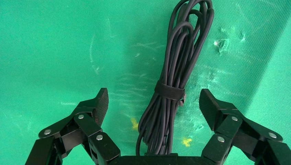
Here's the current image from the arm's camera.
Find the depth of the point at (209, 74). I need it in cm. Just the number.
16.3
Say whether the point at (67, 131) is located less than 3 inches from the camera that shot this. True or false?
False
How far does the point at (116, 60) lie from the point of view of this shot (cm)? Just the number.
16.7
